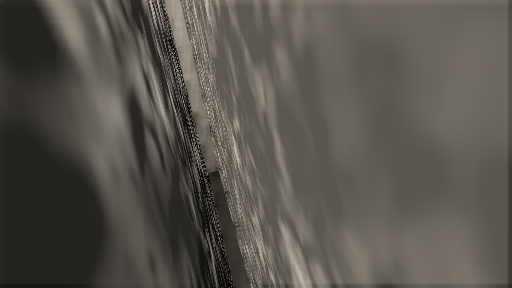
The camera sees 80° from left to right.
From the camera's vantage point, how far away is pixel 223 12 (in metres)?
0.21

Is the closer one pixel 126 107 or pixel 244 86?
pixel 126 107

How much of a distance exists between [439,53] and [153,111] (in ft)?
0.35

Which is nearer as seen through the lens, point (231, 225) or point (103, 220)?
point (103, 220)

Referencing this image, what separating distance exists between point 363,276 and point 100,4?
99 mm

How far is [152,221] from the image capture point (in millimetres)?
76

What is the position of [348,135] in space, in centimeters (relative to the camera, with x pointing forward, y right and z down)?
(7.3, 2.2, -0.2)

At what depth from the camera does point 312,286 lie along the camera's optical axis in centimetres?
14.6

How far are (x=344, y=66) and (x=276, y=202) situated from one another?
0.424 feet

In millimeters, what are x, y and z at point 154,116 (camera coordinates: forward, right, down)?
(125, -41, -11)

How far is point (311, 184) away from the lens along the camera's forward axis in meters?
0.11

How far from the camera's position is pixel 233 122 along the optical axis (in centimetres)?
31.3

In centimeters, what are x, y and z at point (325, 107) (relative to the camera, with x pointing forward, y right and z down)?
(8.2, 1.8, -1.0)

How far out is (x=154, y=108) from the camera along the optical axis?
13.0 centimetres

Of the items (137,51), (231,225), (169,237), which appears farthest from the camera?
(231,225)

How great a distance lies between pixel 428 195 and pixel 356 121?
23 millimetres

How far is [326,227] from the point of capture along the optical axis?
105 mm

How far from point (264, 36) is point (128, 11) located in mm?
56

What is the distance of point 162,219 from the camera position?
0.09m

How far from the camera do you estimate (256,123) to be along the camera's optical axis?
0.614 feet

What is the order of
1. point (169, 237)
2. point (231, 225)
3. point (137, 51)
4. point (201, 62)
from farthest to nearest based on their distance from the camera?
point (231, 225) > point (201, 62) > point (137, 51) > point (169, 237)

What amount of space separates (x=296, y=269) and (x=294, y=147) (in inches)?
3.50
